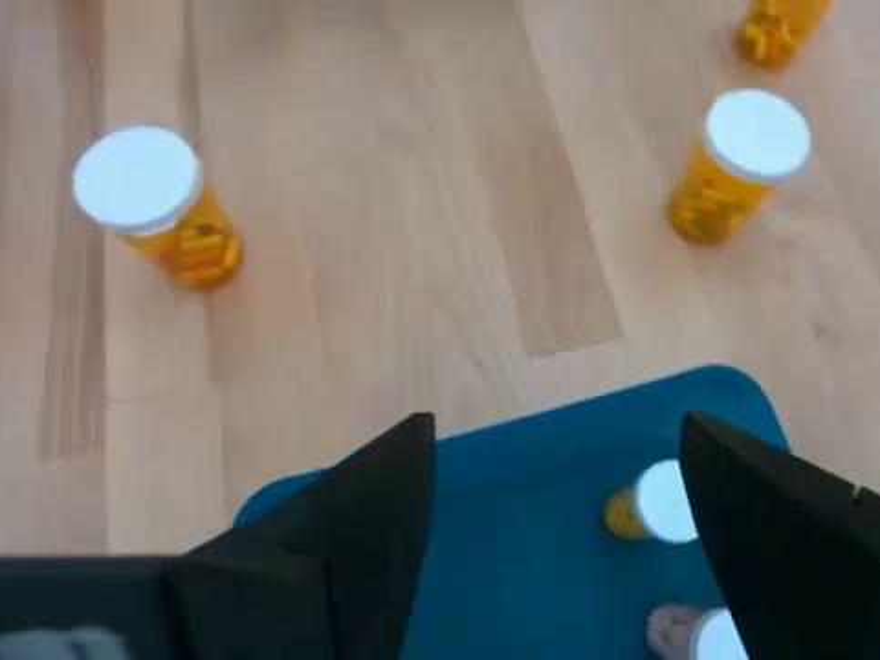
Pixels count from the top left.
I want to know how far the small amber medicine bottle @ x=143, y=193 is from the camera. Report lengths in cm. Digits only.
22.2
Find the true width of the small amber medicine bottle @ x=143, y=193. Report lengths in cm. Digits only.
4.1
